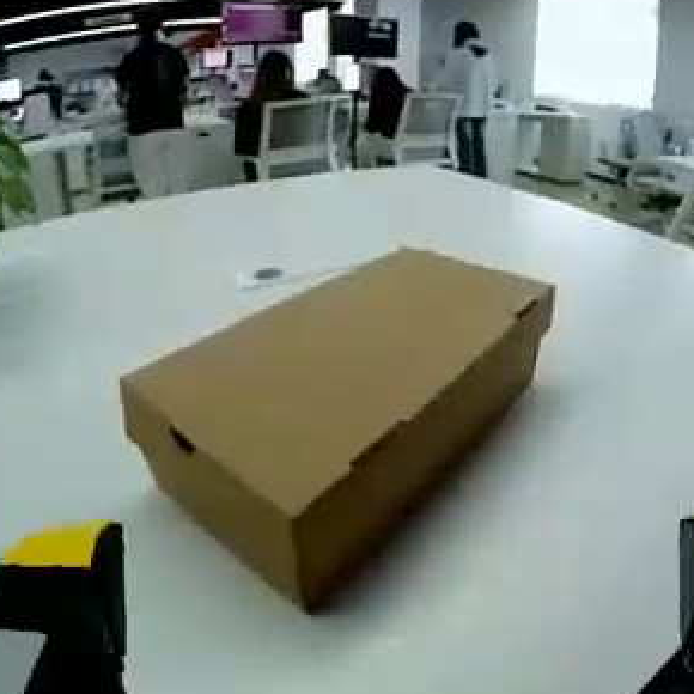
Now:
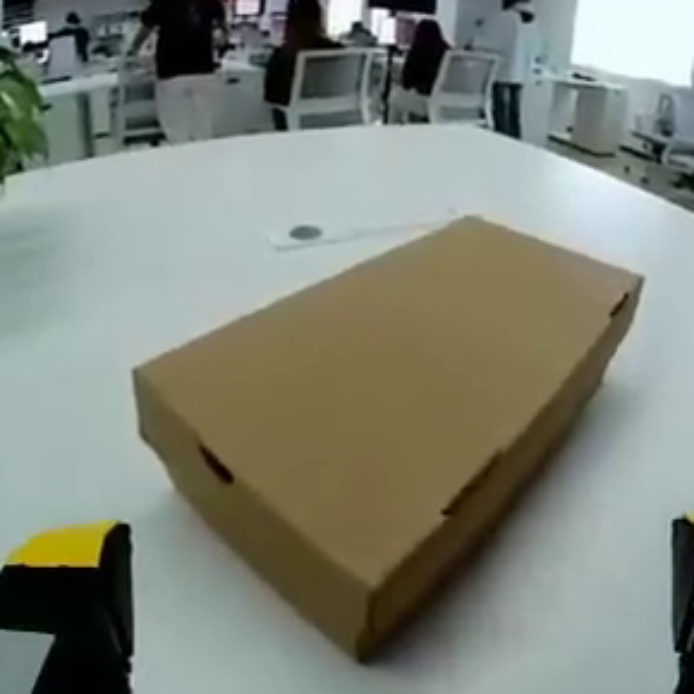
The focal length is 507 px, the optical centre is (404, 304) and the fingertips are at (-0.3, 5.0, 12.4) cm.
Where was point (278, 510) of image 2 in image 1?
[224, 464]
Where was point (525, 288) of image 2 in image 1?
[441, 301]
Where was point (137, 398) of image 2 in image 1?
[123, 403]
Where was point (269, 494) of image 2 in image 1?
[219, 454]
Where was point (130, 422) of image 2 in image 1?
[118, 427]
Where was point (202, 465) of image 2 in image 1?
[172, 445]
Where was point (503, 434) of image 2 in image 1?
[409, 409]
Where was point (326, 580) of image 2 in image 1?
[262, 522]
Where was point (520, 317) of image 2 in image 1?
[434, 323]
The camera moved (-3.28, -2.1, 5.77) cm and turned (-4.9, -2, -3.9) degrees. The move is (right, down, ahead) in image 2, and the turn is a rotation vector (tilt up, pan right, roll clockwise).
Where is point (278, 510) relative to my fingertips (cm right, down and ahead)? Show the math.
Same point in image 1: (224, 464)
Lens distortion: noticeable, but triangulation still works here
Corrected for the turn = (224, 464) rotated by (4.9, 2, 3.9) degrees = (239, 404)
Shift in y = 404 - 510 = -106 px
Pixels from centre = 404 - 304 = 100 px
Depth = (focal length × move down - pixels from centre × move ahead) / shift = (507 × (-2.1) - 100 × 5.77) / (-106) = (-1064.7 - 577) / (-106) = -1641.7 / (-106) = 15.5 cm
Right of the camera ≈ -4.2 cm
Down from the camera ≈ 6.9 cm
Offset = (right, down, depth) - fingertips = (-4.2, 6.9, 15.5) - (-0.3, 5.0, 12.4) = (-3.9, 1.9, 3.1) cm
Would the fingertips close on that exact spot? no
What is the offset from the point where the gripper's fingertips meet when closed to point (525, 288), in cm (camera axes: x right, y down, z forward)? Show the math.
Same point in image 1: (441, 301)
Lens distortion: small
Corrected for the turn = (441, 301) rotated by (4.9, 2, 3.9) degrees = (461, 261)
Shift in x = 461 - 525 = -64 px
Pixels from centre = 461 - 404 = 57 px
Depth = (focal length × move right - pixels from centre × move ahead) / shift = (507 × (-3.28) - 57 × 5.77) / (-64) = (-1662.96 - 328.89) / (-64) = -1991.85 / (-64) = 31.1 cm
Right of the camera = (x - centre x) × depth / focal length = (525 - 404) × 31.1 / 507 = 7.4 cm
Down from the camera = (y - centre y) × depth / focal length = (288 - 304) × 31.1 / 507 = -1.0 cm
Offset = (right, down, depth) - fingertips = (7.4, -1.0, 31.1) - (-0.3, 5.0, 12.4) = (7.7, -6.0, 18.7) cm
Would the fingertips close on that exact spot? no
